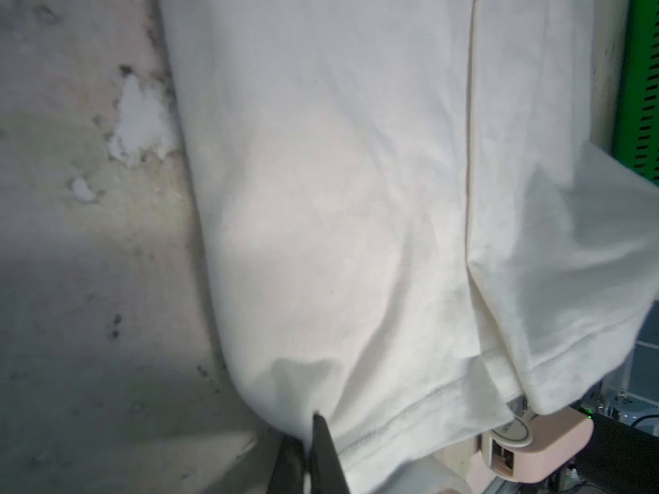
Input: camera to the surface at (x=318, y=454) distance pls
1) 3 inches
2) 4 inches
3) 7 inches
4) 2 inches
Output: 1
Input: camera to the surface at (x=74, y=470) distance pls
1) 2 inches
2) 1 inch
3) 4 inches
4) 6 inches
Output: 1
Input: camera to the surface at (x=213, y=85) distance pls
1) 3 inches
2) 5 inches
3) 7 inches
Output: 1
Input: camera to the surface at (x=512, y=336) distance pls
1) 8 inches
2) 4 inches
3) 6 inches
4) 3 inches
Output: 3
Input: camera to the surface at (x=618, y=74) distance pls
1) 11 inches
2) 7 inches
Output: 1
